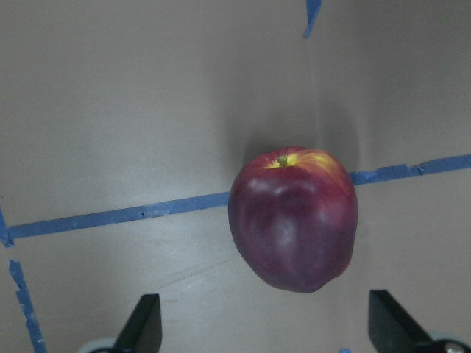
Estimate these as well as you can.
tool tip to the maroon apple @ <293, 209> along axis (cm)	2
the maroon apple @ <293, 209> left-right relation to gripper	right
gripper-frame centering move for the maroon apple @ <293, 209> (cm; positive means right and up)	2, 4
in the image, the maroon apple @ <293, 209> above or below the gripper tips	above
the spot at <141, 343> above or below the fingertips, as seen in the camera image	below
